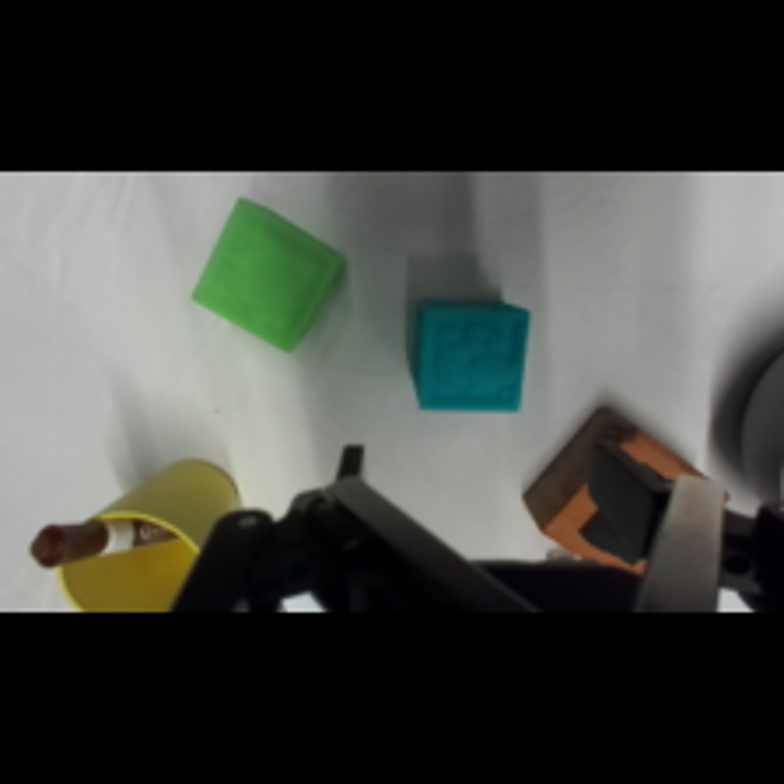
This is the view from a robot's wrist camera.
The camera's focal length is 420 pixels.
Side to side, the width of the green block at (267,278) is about 57 millimetres.
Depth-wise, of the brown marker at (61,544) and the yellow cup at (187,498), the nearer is the brown marker.
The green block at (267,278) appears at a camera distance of 210 millimetres.
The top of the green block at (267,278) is 53 millimetres above the table.
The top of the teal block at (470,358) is 50 millimetres above the table.
